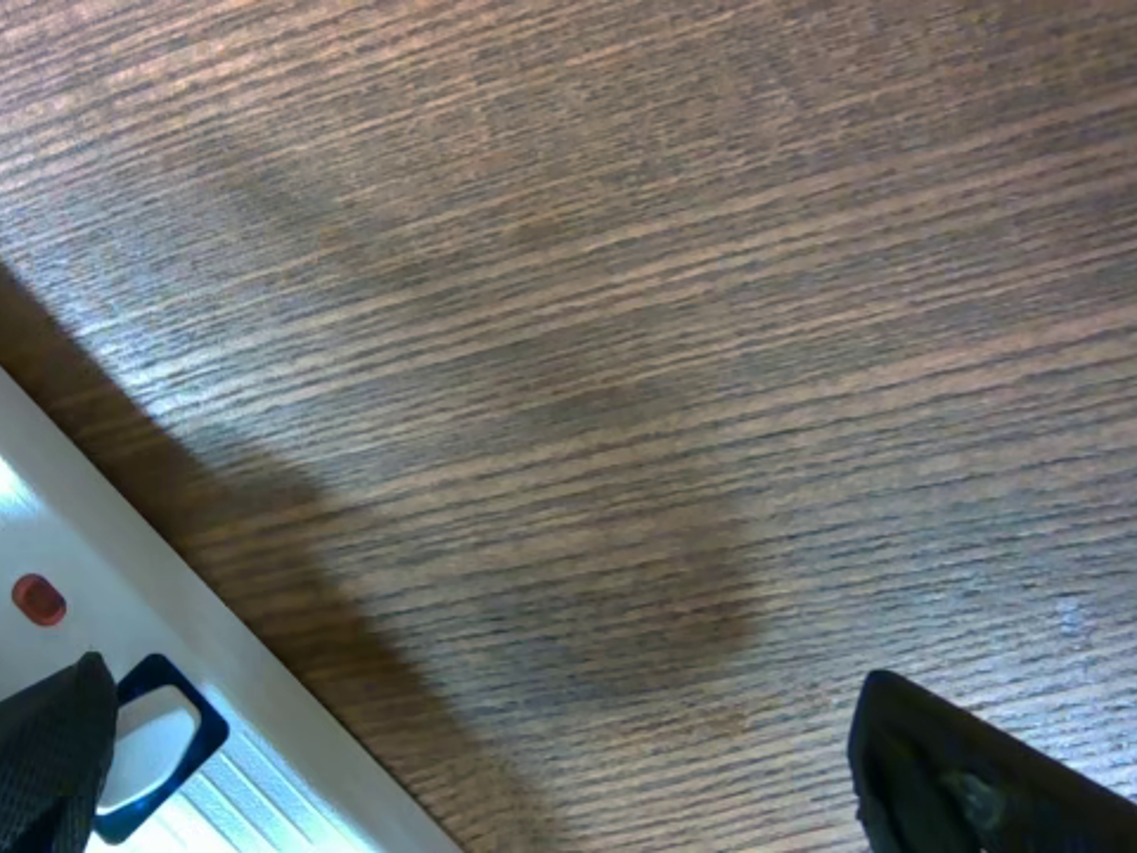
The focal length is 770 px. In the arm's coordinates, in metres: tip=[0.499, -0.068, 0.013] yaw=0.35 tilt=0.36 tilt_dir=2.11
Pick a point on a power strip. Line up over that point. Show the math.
Power strip: at (8, 512)
Spot straight below the gripper: (493, 640)
Offset right in the picture ≈ -0.063 m
Offset up in the picture ≈ 0.022 m
Picture right, in the arm's axes = (cos(yaw), sin(yaw)) = (cos(0.35), sin(0.35)) = (0.939, 0.343)
Picture up, in the arm's axes = (-sin(yaw), cos(yaw)) = (-0.343, 0.939)
Move = offset right × picture right + offset up × picture up = -0.063 × (0.939, 0.343) + 0.022 × (-0.343, 0.939) = (-0.067, -0.001) m
Target = tip + move = (0.499, -0.068) + (-0.067, -0.001) = (0.432, -0.069) m
Length of the move = √((-0.067)² + (-0.001)²) = 0.067 m
Lined up to begin with (within 0.02 m)? 0.067 ≥ 0.02, so no
